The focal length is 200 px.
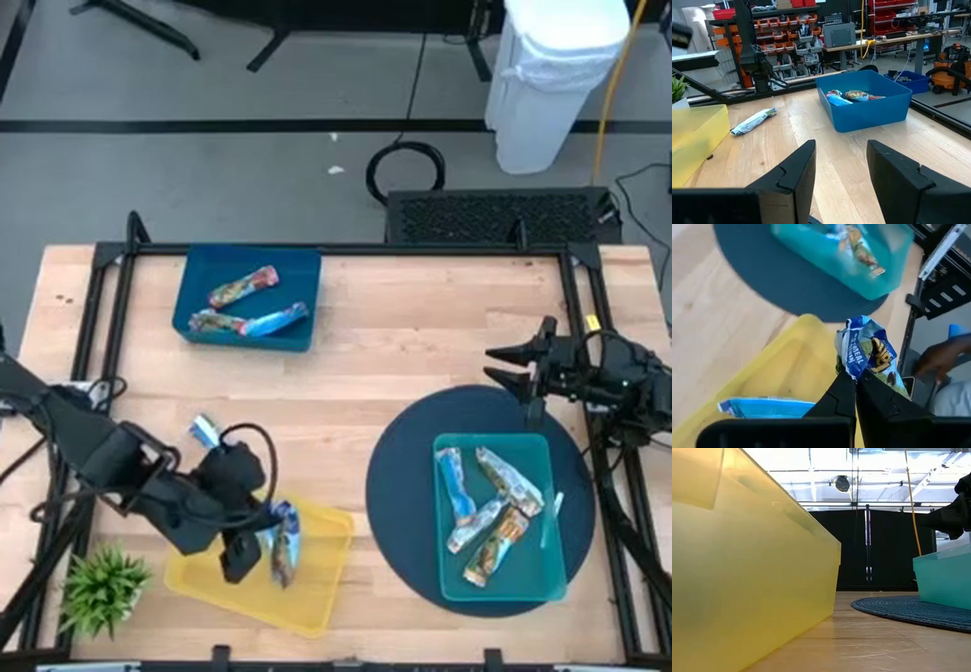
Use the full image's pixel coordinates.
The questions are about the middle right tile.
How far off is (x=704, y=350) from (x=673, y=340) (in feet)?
0.12

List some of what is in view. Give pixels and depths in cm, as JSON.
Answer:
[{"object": "crinkly blue-silver granola bar", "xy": [867, 351], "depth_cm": 10.1}]

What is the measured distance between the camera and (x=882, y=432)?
0.06 metres

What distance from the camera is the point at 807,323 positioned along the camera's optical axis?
0.33 meters

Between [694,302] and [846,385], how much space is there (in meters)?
0.28

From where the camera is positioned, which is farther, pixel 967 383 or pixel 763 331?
pixel 967 383

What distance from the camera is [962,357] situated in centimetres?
61.4

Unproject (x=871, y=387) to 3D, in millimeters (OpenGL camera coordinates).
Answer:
(20, -21, -79)

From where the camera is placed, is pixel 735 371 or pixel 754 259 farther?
pixel 754 259

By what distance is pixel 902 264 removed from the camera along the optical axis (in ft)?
1.18

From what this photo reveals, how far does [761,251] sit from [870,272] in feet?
0.60

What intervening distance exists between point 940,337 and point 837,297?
0.57 meters

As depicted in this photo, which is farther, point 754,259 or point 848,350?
point 754,259

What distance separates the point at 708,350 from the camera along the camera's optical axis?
26.8cm

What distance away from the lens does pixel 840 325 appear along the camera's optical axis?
0.35 m

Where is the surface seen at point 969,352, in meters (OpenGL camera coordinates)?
(0.455, -0.053, -0.588)

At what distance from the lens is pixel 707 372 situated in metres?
0.26

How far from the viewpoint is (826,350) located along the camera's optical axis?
0.33 meters
